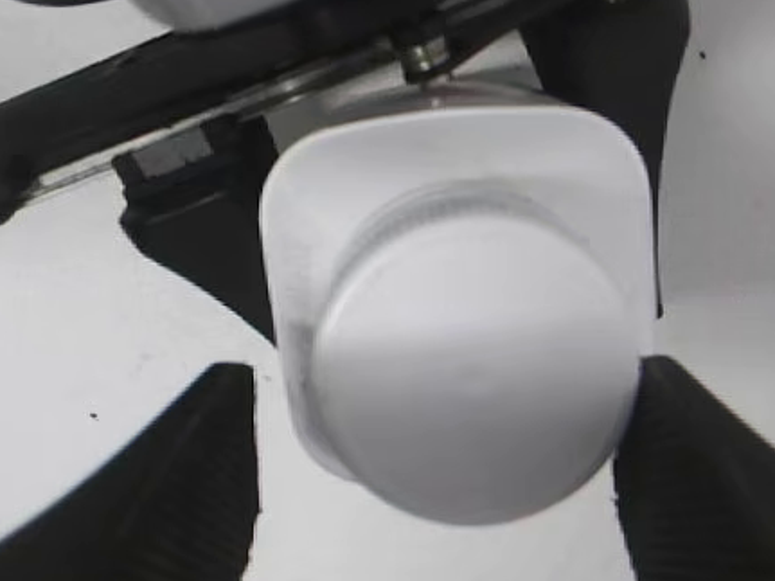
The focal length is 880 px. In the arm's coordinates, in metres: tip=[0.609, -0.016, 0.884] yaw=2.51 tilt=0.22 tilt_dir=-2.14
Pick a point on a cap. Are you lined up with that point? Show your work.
Cap: at (470, 385)
Where the gripper would land: (439, 426)
Error right in the picture ≈ 0.003 m
Error up in the picture ≈ 0.012 m
Picture right, in the arm's axes = (cos(yaw), sin(yaw)) = (cos(2.51), sin(2.51)) = (-0.807, 0.590)
Picture up, in the arm's axes = (-sin(yaw), cos(yaw)) = (-0.590, -0.807)
Move = error right * picture right + error up * picture up = 0.003 * (-0.807, 0.590) + 0.012 * (-0.590, -0.807) = (-0.010, -0.008) m
Target = tip + move = (0.609, -0.016) + (-0.010, -0.008) = (0.599, -0.024) m
Distance to move = sqrt((-0.010)^2 + (-0.008)^2) = 0.013 m
Lined up (within 0.02 m)? 0.013 < 0.02, so yes
